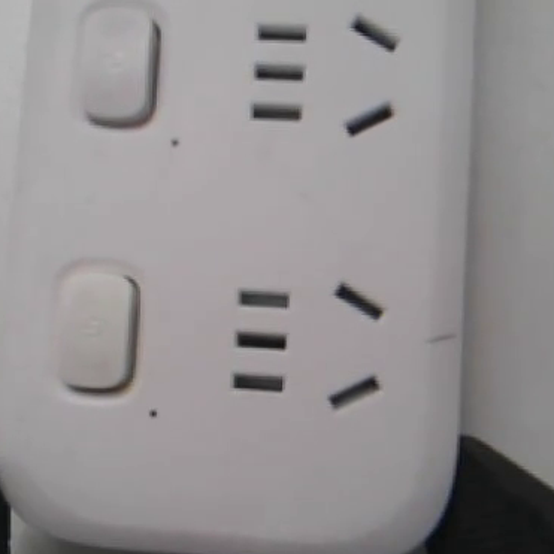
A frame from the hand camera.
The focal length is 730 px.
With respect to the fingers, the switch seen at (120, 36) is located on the left.
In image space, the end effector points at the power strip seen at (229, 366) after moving up.
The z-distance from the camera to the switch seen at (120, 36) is 4.7 inches.
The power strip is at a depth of 4.3 inches.
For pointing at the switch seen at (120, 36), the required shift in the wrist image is up.
